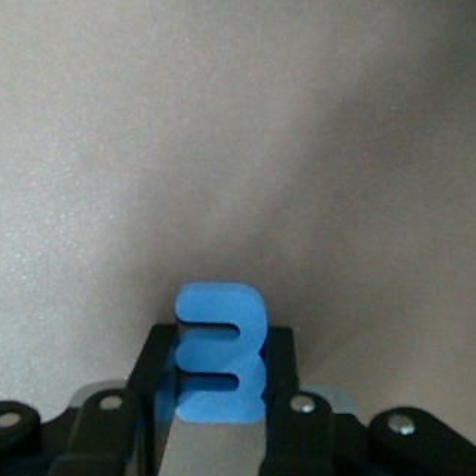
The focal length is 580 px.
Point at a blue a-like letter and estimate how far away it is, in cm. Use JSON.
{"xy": [217, 355], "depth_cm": 14.9}
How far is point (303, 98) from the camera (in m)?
0.150
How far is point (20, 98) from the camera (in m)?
0.148
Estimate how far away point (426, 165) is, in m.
0.153
